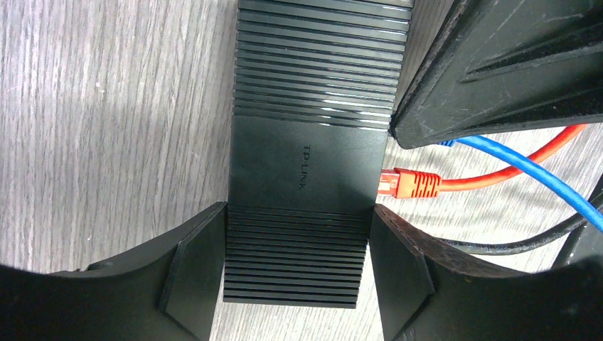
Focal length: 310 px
end effector tip to the orange plug at pixel <409, 182> distance: 6cm.
depth to the black ribbed switch at pixel <309, 156>: 13cm.
